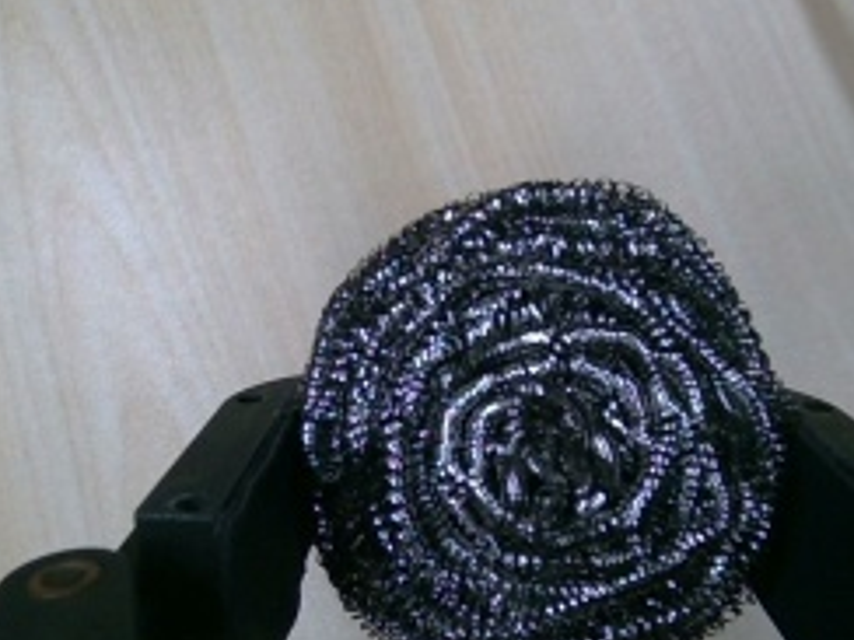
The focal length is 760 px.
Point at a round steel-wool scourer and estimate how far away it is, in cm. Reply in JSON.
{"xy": [544, 396], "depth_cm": 6.8}
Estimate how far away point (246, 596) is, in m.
0.07
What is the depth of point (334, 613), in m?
0.14
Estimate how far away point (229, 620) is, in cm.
6.6
